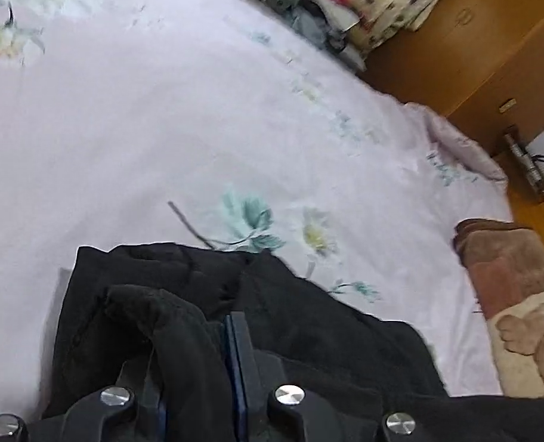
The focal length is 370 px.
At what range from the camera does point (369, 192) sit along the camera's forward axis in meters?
0.686

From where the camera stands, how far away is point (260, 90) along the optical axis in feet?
1.995

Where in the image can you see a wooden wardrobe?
[531,9]

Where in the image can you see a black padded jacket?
(330, 349)

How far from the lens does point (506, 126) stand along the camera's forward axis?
4.691ft

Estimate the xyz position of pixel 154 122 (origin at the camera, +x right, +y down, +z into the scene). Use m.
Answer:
(-0.125, -0.108, 0.375)

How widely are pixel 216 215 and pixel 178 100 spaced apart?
0.530 ft

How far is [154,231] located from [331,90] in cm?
77.3

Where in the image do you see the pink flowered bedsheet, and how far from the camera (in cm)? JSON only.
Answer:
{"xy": [37, 105], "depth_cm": 26.7}

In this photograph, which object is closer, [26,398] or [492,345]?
[26,398]

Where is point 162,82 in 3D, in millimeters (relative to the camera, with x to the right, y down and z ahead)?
(-131, -175, 421)

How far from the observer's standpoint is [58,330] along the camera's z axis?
19.0 centimetres

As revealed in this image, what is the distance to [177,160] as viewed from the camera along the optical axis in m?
0.372

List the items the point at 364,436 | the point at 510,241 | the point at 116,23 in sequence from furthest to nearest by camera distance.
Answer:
the point at 510,241, the point at 116,23, the point at 364,436

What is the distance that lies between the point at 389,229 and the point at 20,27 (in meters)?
0.646

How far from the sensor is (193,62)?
50.2 centimetres

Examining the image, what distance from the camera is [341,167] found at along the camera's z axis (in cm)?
66.3

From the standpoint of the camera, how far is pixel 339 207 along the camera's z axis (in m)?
0.568

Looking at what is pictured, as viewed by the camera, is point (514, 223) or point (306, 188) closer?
point (306, 188)

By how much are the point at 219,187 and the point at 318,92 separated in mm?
543
